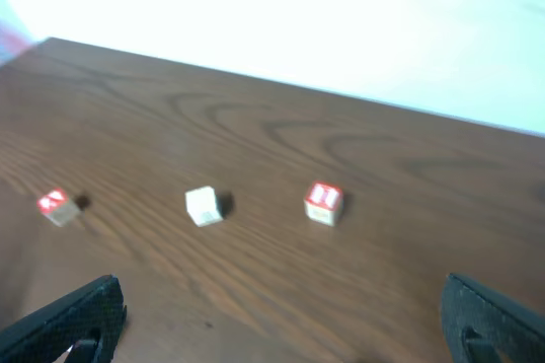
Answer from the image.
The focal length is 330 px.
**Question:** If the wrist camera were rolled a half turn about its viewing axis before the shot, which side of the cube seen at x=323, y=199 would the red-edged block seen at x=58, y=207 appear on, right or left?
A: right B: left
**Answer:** A

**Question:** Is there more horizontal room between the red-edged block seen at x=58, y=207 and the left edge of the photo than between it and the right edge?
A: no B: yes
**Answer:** A

